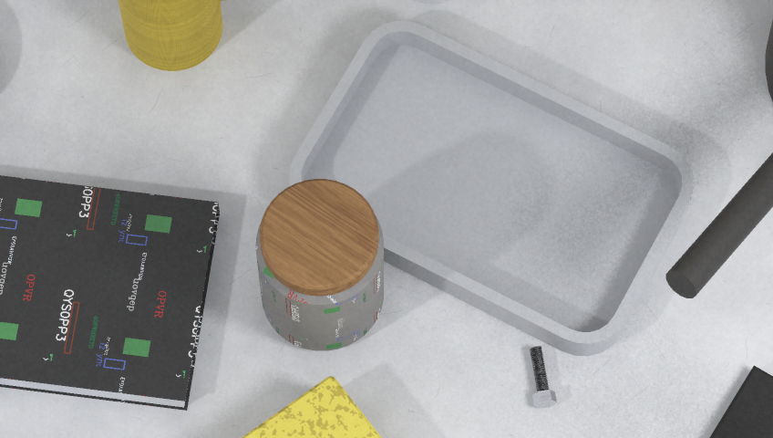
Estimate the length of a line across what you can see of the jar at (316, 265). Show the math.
True span ≈ 7.5 cm
Edges: (258, 265), (383, 265)
Apparent span = 383 - 258 = 125 px
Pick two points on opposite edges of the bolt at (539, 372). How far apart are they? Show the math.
True span ≈ 4.1 cm
Edges: (534, 346), (546, 407)
Apparent span = √((546 - 534)² + (407 - 346)²) = 62 px
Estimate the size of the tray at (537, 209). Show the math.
True span ≈ 23.8 cm
Edges: (326, 102), (656, 269)
Apparent span = √((656 - 326)² + (269 - 102)²) = 370 px
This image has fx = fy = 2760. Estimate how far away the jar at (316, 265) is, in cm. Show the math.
Depth = focal length × true span / apparent span = 2760 × 7.5 / 125 = 165.6 cm
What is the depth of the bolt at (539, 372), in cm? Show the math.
Depth = focal length × true span / apparent span = 2760 × 4.1 / 62 = 182.5 cm
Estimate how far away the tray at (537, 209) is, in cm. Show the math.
Depth = focal length × true span / apparent span = 2760 × 23.8 / 370 = 177.5 cm
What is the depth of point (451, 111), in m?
1.80
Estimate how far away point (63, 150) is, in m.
1.79
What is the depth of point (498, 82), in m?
1.80
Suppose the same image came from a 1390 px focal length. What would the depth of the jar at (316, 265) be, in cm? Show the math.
Depth = focal length × true span / apparent span = 1390 × 7.5 / 125 = 83.4 cm
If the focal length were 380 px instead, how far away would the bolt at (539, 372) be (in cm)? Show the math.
Depth = focal length × true span / apparent span = 380 × 4.1 / 62 = 25.1 cm
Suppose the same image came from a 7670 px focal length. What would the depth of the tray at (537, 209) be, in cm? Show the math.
Depth = focal length × true span / apparent span = 7670 × 23.8 / 370 = 493.4 cm
